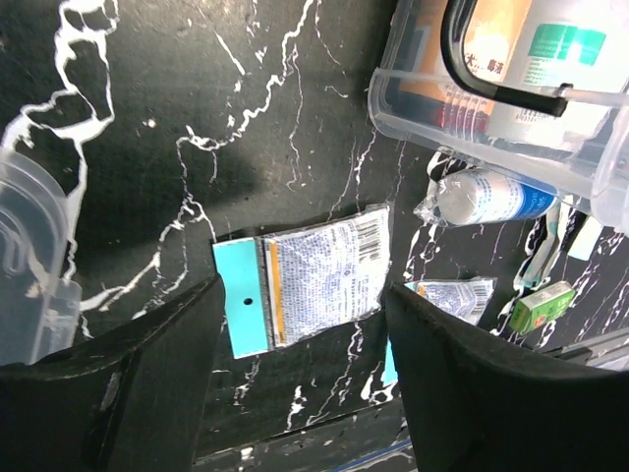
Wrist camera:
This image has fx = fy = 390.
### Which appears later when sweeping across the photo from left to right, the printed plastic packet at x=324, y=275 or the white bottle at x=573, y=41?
the white bottle

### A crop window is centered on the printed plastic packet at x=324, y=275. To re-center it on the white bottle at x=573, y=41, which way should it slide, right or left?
right

